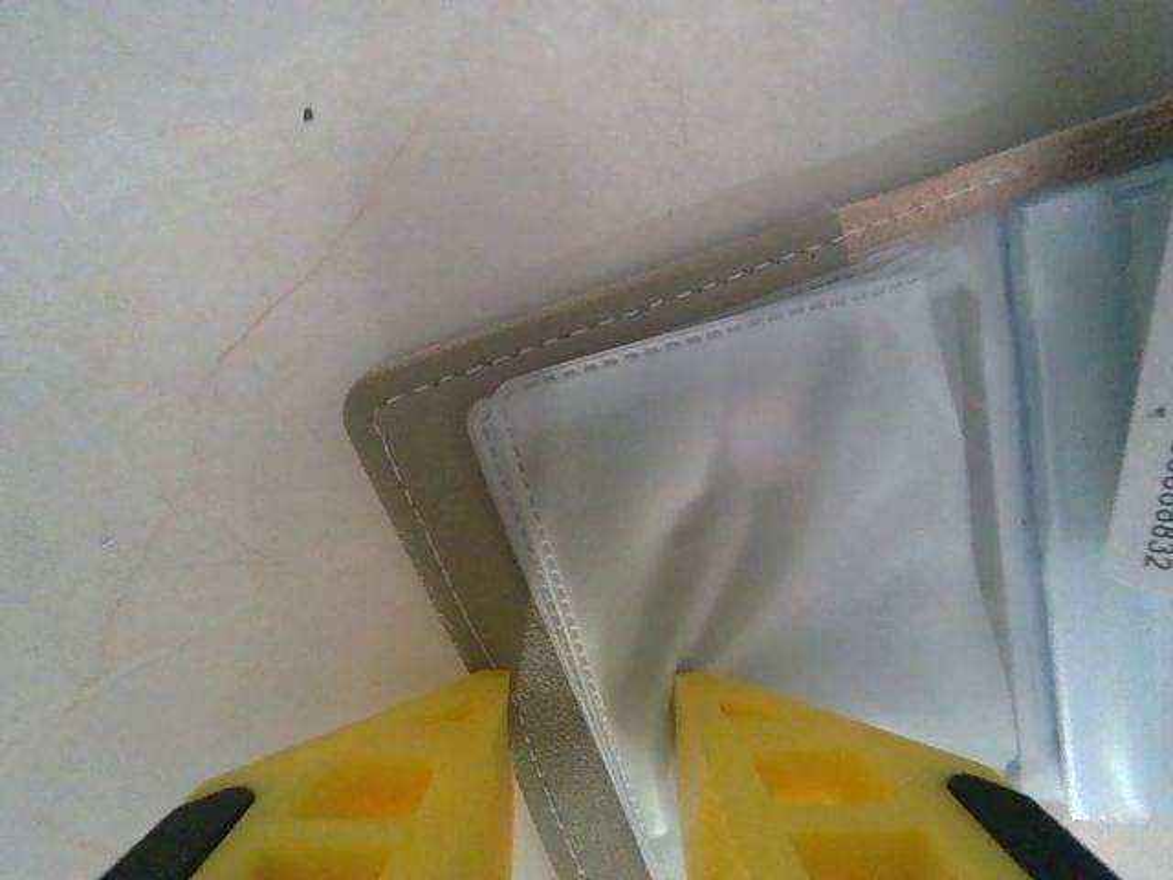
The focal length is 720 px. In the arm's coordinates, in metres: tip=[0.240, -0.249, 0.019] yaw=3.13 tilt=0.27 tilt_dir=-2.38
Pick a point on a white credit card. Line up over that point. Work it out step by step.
White credit card: at (1142, 514)
Spot straight below the gripper: (599, 707)
Offset right in the image: about 0.063 m
Offset up in the image: about 0.026 m
Image right, in the arm's axes = (cos(yaw), sin(yaw)) = (cos(3.13), sin(3.13)) = (-1.000, 0.012)
Image up, in the arm's axes = (-sin(yaw), cos(yaw)) = (-0.012, -1.000)
Move = offset right * image right + offset up * image up = 0.063 * (-1.000, 0.012) + 0.026 * (-0.012, -1.000) = (-0.063, -0.025) m
New position = tip + move = (0.240, -0.249) + (-0.063, -0.025) = (0.177, -0.274) m
Length of the move = sqrt((-0.063)^2 + (-0.025)^2) = 0.068 m
Lined up already (within 0.02 m)? 0.068 >= 0.02, so no
